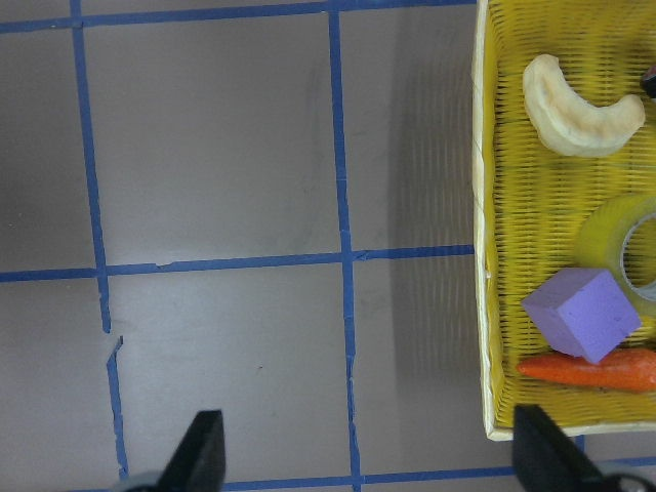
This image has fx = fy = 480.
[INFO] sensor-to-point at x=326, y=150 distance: 46 cm
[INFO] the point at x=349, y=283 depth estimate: 47 cm
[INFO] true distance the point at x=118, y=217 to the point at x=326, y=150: 21 cm
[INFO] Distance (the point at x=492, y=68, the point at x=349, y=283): 24 cm
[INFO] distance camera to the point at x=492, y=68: 42 cm
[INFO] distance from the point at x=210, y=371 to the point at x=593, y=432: 36 cm
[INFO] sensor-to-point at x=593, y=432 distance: 42 cm
